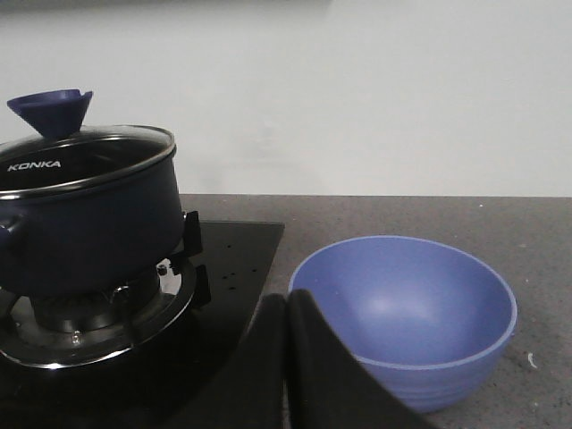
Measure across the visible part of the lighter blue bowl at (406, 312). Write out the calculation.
Real size ≈ 14.6 cm
Opposite edges: (348, 239), (488, 377)
Apparent size = sqrt((488 - 348)^2 + (377 - 239)^2) = 197 px
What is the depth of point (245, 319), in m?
0.39
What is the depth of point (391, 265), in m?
0.37
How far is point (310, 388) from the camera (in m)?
0.07
